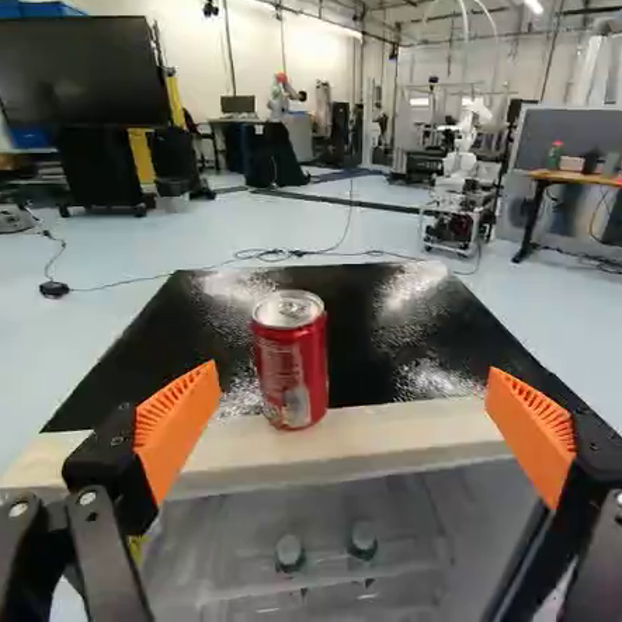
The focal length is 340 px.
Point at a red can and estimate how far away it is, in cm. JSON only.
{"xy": [291, 364], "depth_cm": 25.5}
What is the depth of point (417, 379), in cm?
33.7
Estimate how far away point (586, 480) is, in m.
0.110
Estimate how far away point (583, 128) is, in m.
2.701
